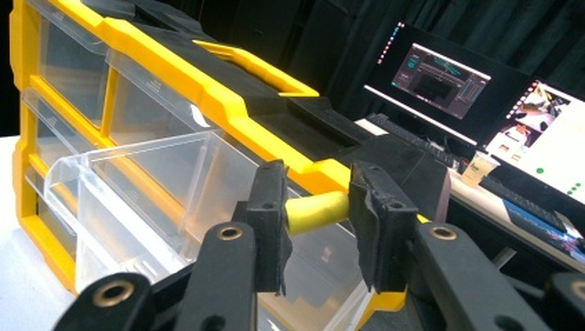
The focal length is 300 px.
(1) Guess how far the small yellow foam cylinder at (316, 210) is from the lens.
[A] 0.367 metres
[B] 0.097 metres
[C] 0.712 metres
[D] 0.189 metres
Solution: B
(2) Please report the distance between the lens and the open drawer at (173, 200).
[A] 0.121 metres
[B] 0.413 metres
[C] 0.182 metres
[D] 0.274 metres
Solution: C
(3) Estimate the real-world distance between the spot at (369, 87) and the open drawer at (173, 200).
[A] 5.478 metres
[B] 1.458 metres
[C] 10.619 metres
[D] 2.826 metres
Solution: B
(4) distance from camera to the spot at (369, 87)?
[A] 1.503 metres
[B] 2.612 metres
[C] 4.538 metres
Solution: A
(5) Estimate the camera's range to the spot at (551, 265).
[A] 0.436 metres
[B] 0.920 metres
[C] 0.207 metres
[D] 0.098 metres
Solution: B
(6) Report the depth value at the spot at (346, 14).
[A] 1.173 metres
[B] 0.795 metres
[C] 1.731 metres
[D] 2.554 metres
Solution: C
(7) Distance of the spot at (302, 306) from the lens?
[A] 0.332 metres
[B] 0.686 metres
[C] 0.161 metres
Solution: C
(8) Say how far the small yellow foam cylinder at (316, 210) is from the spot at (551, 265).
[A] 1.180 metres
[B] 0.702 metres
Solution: A
